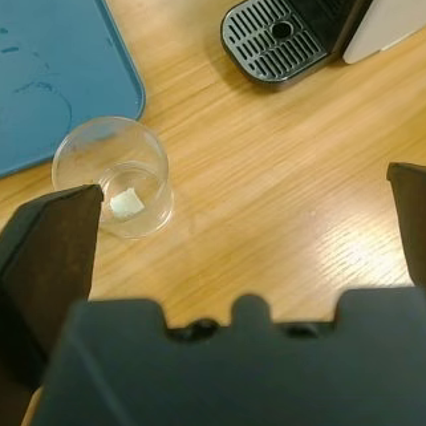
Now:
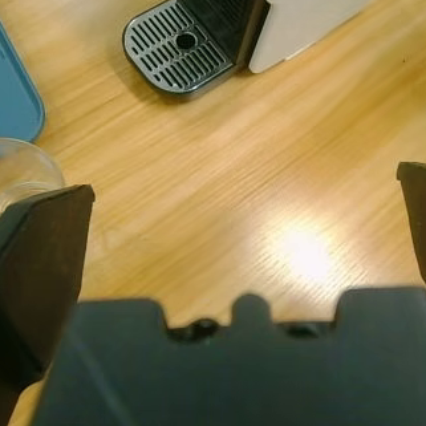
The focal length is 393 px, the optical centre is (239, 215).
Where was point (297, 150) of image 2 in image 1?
[388, 145]
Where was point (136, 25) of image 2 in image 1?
[234, 15]
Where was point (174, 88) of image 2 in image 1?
[267, 77]
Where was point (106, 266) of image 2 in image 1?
[192, 248]
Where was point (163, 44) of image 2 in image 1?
[260, 33]
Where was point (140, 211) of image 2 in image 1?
[226, 197]
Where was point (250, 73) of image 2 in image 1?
[343, 63]
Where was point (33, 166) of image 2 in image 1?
[139, 145]
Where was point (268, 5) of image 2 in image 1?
out of view
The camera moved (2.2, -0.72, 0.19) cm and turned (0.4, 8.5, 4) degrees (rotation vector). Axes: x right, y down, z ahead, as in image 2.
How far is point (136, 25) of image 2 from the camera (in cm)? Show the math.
Same point in image 1: (234, 15)
Lens distortion: small
Corrected for the turn = (234, 15) rotated by (-0.4, -8.5, -4) degrees = (161, 18)
Parallax in x = 161 - 136 = 25 px
Pixels from centre = 161 - 239 = -78 px
Depth = (focal length × move right - pixels from centre × move ahead) / parallax = (393 × 2.2 - (-78) × 0.19) / 25 = (864.6 - (-14.82)) / 25 = 879.42 / 25 = 35.2 cm
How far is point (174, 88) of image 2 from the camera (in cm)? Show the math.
Same point in image 1: (267, 77)
Lens distortion: small
Corrected for the turn = (267, 77) rotated by (-0.4, -8.5, -4) degrees = (199, 80)
Parallax in x = 199 - 174 = 25 px
Pixels from centre = 199 - 239 = -40 px
Depth = (focal length × move right - pixels from centre × move ahead) / parallax = (393 × 2.2 - (-40) × 0.19) / 25 = (864.6 - (-7.6)) / 25 = 872.2 / 25 = 34.9 cm
